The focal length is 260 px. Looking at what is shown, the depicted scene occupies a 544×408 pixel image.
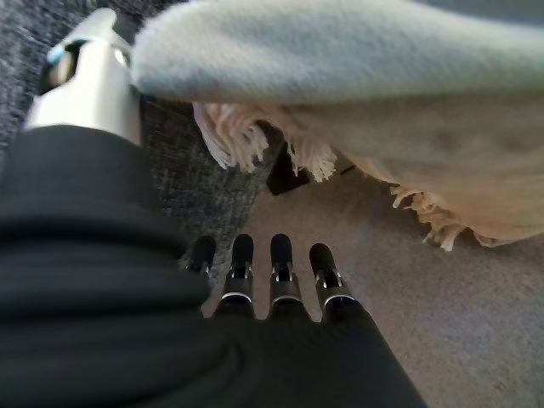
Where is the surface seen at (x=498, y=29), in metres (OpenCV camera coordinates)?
(0.047, -0.030, 0.050)

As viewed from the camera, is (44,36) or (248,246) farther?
(248,246)

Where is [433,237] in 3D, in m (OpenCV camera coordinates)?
(0.253, 0.069, 0.371)

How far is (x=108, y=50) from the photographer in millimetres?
65

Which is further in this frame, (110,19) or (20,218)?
(110,19)

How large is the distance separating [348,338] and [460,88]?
7.7 cm

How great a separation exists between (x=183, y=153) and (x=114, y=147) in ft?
0.333

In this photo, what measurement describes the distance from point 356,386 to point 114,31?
0.362 feet

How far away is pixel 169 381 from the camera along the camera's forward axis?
0.149 feet

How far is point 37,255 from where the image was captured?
41 millimetres

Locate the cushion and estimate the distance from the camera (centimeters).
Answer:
(340,51), 5.6 centimeters

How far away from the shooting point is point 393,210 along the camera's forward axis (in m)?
0.403

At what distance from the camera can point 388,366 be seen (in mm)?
76

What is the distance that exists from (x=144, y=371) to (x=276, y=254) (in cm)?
11.8

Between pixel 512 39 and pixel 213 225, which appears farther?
pixel 213 225

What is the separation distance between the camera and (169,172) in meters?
0.152

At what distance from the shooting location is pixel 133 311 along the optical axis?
4.6 centimetres

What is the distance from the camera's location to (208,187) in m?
0.180
